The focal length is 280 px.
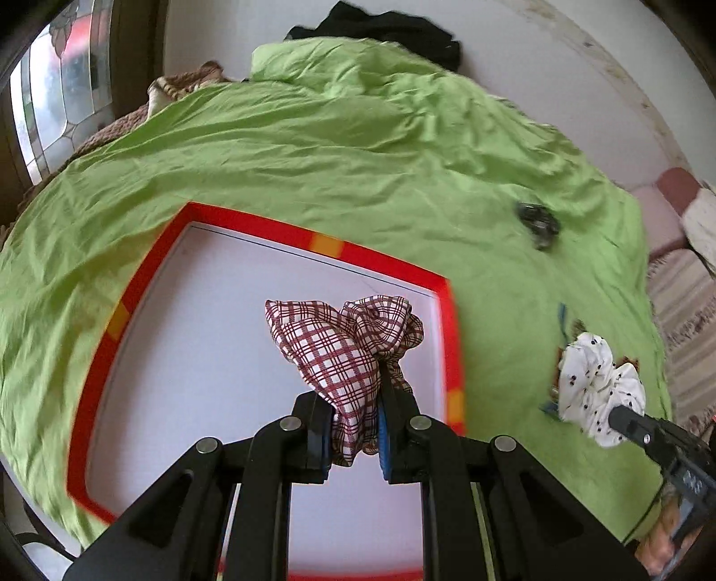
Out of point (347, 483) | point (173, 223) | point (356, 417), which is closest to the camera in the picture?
point (356, 417)

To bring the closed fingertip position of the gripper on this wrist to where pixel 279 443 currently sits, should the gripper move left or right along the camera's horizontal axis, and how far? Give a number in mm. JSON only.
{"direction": "left", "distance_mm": 21}

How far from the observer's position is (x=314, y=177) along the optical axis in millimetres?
327

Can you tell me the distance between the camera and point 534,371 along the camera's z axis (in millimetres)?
267

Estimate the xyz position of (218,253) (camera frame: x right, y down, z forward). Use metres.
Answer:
(-0.122, -0.040, 0.221)

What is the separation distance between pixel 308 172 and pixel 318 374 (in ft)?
1.028

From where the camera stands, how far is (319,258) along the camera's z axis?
25.3 cm

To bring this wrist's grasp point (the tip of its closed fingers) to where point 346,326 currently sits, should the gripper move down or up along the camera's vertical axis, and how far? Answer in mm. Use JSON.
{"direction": "up", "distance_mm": 24}

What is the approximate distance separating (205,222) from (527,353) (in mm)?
379

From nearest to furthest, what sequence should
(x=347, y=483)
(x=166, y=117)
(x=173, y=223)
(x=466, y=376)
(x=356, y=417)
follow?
(x=356, y=417)
(x=347, y=483)
(x=173, y=223)
(x=466, y=376)
(x=166, y=117)

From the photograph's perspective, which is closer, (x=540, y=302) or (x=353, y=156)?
(x=540, y=302)

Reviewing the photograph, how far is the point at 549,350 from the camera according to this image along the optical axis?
11.51 inches

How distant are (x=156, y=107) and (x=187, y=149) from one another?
0.182 metres

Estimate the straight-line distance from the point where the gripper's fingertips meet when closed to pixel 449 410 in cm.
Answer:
11.4

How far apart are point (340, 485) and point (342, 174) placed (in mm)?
355

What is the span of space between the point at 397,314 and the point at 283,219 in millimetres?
204

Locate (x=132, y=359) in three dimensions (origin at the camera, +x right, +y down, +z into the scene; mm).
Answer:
(-165, 46, 150)

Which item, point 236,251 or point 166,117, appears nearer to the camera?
point 236,251

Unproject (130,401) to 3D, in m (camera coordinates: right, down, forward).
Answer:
(-0.160, 0.073, 0.135)

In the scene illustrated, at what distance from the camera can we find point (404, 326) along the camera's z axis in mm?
115

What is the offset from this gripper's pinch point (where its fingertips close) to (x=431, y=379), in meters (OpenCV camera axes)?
(0.064, 0.034, 0.089)

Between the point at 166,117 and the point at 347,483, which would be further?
the point at 166,117

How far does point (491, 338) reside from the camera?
0.274 meters

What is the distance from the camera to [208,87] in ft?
1.104

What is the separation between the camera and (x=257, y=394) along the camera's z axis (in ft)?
0.568

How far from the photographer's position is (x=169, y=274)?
7.59 inches

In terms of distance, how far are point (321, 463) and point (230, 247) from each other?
21.2cm
